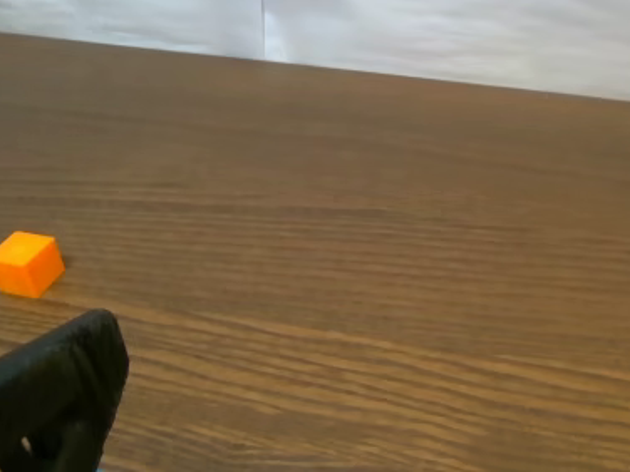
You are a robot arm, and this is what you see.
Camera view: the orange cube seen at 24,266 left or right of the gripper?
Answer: It's left for the orange cube seen at 24,266.
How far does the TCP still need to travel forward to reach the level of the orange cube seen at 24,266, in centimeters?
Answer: That'd be 14.7 cm.
